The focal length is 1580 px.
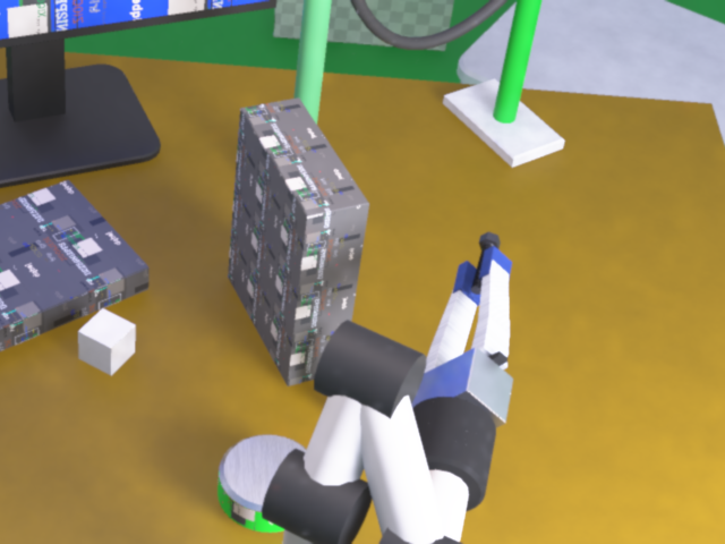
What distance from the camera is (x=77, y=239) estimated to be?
152.2 centimetres

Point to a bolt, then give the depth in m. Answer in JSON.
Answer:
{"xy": [485, 245], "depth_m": 1.326}

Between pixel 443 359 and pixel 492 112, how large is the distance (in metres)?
0.581

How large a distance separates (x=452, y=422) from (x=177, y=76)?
0.760 m

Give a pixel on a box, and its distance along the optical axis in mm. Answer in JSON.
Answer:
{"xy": [293, 235], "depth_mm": 1350}

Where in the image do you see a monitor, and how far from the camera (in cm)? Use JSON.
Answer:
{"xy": [36, 93], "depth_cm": 165.8}

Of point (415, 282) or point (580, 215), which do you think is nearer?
point (415, 282)

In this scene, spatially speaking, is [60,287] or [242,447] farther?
[60,287]

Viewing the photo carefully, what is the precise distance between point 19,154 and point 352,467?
2.243ft

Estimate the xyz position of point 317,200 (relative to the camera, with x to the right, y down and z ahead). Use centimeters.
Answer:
(-3.8, -6.0, 132.7)

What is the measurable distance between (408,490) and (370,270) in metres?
0.517

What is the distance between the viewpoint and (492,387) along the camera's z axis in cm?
118.7

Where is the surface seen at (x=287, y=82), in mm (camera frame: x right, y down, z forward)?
(-85, -215, 1795)

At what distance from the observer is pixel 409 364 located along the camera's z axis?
108.5 centimetres

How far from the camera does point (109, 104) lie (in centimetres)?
171.1

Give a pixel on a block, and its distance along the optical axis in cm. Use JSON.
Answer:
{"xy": [107, 341], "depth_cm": 141.8}

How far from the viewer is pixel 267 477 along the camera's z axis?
4.350 ft

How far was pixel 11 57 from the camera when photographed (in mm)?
1615

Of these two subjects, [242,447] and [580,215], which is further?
[580,215]

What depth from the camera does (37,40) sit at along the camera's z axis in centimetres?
160.3

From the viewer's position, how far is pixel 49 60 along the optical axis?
1637mm
